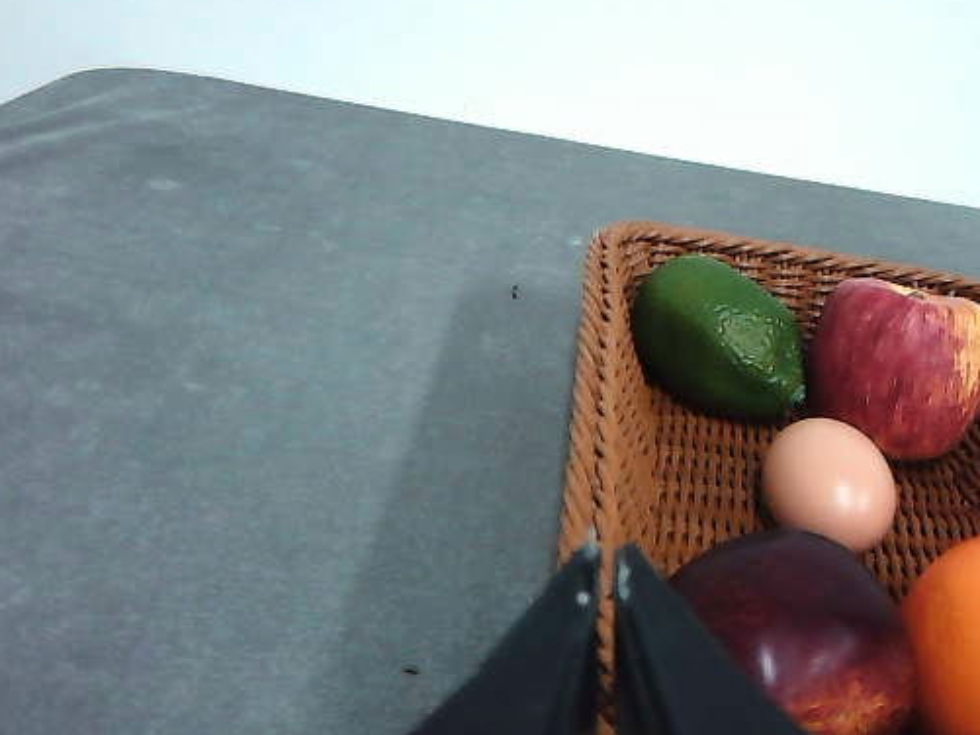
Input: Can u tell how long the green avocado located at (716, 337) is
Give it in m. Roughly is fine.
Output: Roughly 0.08 metres at its longest.
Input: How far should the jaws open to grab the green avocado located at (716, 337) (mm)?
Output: Somewhere near 59 millimetres.
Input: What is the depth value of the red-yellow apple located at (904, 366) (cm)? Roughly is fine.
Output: Around 34 centimetres.
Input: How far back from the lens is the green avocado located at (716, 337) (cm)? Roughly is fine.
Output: That's 36 centimetres.
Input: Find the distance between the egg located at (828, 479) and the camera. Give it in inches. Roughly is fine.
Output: The depth is 12 inches.
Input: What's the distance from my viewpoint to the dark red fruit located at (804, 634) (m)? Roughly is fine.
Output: Around 0.20 metres.
